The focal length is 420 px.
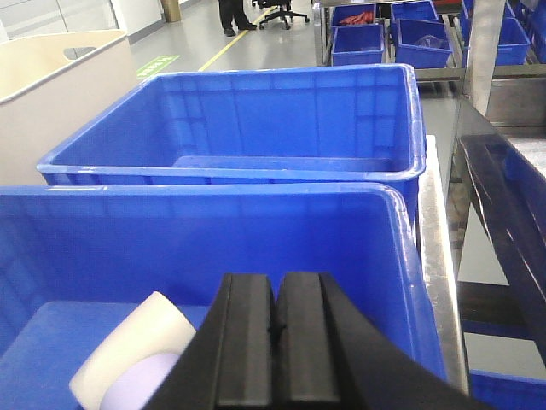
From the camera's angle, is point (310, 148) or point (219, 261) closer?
point (219, 261)

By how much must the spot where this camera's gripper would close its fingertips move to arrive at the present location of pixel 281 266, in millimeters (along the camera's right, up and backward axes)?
(10, -47, -300)

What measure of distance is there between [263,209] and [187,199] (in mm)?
72

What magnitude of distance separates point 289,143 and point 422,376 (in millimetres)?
653

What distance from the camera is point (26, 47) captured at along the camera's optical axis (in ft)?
2.57

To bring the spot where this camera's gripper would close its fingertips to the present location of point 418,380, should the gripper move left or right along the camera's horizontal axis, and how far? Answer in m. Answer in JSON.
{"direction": "right", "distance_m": 0.025}

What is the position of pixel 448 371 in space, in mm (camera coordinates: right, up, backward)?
(154, -158, -369)

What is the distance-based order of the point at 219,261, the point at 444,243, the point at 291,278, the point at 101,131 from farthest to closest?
1. the point at 101,131
2. the point at 444,243
3. the point at 219,261
4. the point at 291,278

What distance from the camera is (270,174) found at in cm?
40.9

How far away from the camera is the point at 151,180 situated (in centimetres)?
44.4

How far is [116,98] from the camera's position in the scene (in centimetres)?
68.1

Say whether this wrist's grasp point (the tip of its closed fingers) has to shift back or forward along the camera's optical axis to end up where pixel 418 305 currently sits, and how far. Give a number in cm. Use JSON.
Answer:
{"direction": "forward", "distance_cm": 13.3}

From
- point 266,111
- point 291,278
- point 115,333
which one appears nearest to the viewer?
point 291,278

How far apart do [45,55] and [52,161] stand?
41.5 cm

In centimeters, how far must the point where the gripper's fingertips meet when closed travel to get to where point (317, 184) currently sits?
26.1

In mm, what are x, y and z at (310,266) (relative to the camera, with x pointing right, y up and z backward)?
(38, -75, -415)

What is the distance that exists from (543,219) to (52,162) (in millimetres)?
486

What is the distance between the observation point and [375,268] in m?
0.39

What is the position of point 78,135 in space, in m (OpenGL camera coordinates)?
(-0.241, 0.068, -0.533)

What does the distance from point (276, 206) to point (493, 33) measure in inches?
16.65

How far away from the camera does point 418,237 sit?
0.52 metres

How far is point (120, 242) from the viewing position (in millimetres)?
436

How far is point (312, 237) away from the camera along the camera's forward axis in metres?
0.39

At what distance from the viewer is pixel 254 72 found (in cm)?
67.4

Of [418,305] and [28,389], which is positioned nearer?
[418,305]

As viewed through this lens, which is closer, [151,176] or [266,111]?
[151,176]

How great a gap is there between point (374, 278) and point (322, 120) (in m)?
0.35
